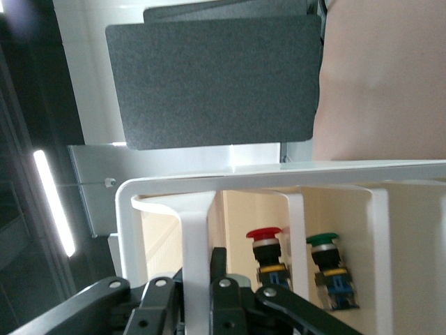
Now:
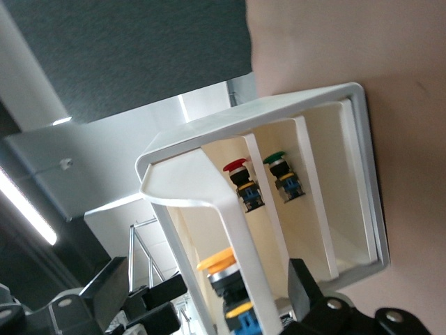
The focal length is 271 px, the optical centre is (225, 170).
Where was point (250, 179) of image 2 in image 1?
[281, 260]
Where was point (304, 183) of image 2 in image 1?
[361, 291]
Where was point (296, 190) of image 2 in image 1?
[345, 299]
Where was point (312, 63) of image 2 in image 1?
[400, 127]
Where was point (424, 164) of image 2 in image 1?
out of view
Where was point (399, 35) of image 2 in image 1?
out of view
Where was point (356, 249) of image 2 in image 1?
out of view
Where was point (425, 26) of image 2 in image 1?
out of view
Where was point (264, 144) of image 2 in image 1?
[311, 217]
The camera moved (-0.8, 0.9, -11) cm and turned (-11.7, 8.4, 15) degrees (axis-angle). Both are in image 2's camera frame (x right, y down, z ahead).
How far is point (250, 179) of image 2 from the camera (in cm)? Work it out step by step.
In image 1: (281, 260)
Lens distortion: small
Without the rotation = (281, 260) rotated by (11.7, -8.4, -15) degrees = (252, 190)
Shift in y = 190 - 179 = 11 px
Pixels from centre = 190 - 170 = 20 px
Depth = (focal length * move down - pixels from centre * move ahead) / shift = (271 * 0.9 - 20 * (-11)) / 11 = (243.9 - (-220)) / 11 = 463.9 / 11 = 42.2 cm
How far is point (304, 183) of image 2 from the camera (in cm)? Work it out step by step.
In image 1: (361, 291)
Lens distortion: small
Without the rotation = (361, 291) rotated by (11.7, -8.4, -15) degrees = (326, 195)
Shift in x = 326 - 304 = 22 px
Pixels from centre = 326 - 225 = 101 px
Depth = (focal length * move right - pixels from centre * move ahead) / shift = (271 * (-0.8) - 101 * (-11)) / 22 = (-216.8 - (-1111)) / 22 = 894.2 / 22 = 40.6 cm
